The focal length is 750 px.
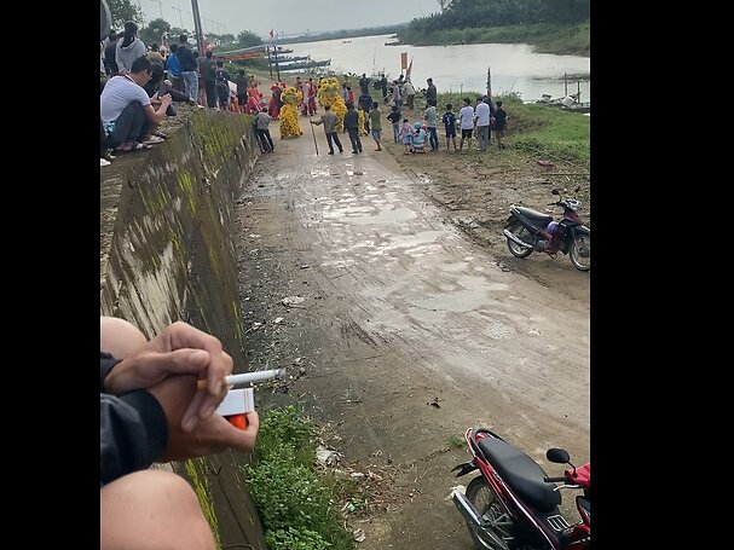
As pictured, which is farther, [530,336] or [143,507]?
[530,336]

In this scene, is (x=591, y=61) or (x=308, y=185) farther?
(x=308, y=185)

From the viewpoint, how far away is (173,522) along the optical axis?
107cm

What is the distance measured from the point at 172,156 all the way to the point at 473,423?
3945 millimetres

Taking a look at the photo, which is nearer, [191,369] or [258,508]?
[191,369]

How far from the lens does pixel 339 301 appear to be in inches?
334

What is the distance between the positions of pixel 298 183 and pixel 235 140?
1.80 m

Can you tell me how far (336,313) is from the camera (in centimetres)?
817

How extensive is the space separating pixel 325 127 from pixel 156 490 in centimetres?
1605

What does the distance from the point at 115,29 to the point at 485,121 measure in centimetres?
975

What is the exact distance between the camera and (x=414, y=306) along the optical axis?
828 cm

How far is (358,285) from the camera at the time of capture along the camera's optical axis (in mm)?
8960

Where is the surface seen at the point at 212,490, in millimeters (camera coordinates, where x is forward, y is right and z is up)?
(3741, -767, -1063)

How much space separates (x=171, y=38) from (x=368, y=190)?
13.4 m

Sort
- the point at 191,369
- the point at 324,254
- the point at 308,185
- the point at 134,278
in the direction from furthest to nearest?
the point at 308,185 > the point at 324,254 > the point at 134,278 > the point at 191,369

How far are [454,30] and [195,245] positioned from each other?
25.3m

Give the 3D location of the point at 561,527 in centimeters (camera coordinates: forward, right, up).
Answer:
(434, 110, -142)

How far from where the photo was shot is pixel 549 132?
54.8ft

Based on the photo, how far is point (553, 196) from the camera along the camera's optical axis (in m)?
12.4

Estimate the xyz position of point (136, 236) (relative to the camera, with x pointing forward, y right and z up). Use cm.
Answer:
(471, -147, 25)

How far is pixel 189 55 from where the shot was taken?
1422 cm

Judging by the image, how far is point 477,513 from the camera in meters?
4.70

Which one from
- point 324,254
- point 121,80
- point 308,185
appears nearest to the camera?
point 121,80
